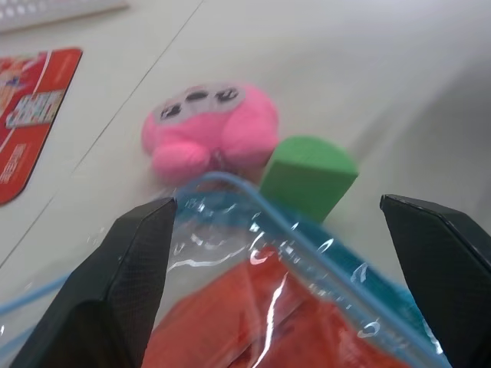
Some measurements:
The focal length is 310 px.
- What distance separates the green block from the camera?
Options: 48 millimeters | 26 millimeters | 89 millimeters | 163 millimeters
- 163 millimeters
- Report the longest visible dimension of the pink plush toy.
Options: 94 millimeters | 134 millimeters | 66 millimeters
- 94 millimeters
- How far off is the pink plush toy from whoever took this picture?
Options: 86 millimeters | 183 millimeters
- 183 millimeters
